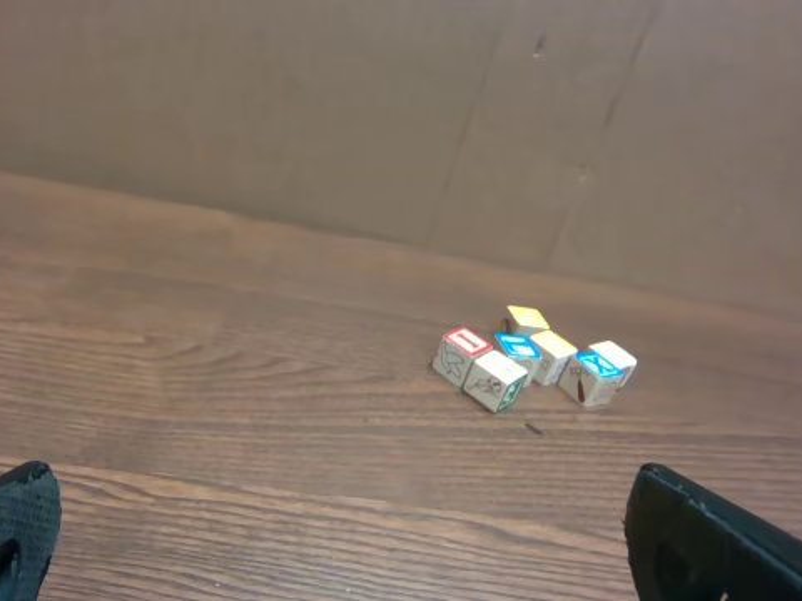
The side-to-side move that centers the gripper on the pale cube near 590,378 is 198 mm right.
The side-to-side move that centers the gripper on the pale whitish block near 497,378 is 115 mm right.
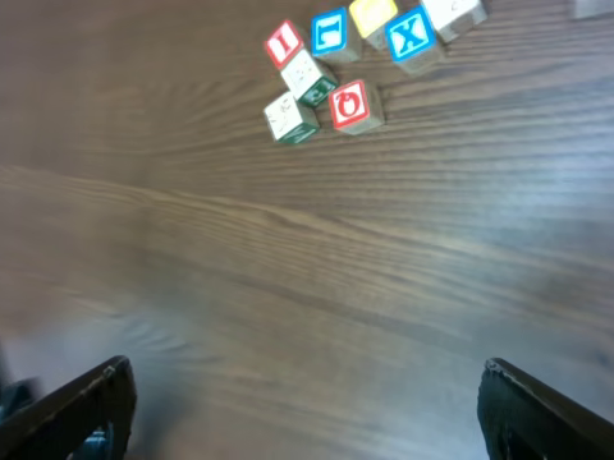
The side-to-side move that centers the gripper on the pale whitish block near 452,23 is 96 mm right.
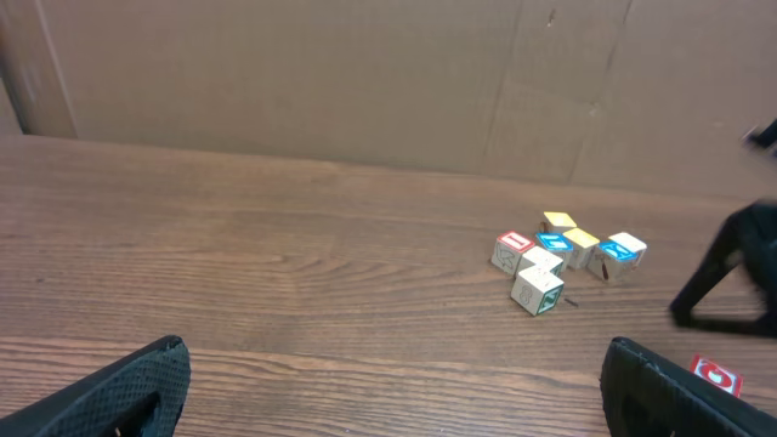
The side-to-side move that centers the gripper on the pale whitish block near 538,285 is 131 mm right.
